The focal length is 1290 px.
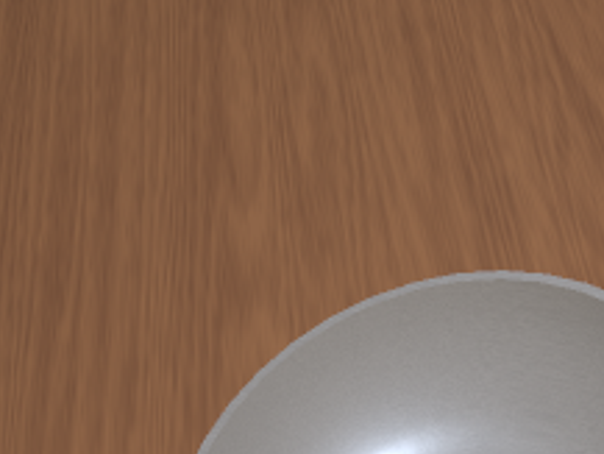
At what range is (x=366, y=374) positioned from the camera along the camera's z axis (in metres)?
0.37

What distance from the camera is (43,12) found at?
24.78 inches

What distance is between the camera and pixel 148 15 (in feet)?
1.95

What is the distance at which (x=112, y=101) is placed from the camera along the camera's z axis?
1.832 ft

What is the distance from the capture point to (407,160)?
466mm

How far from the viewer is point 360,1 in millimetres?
542
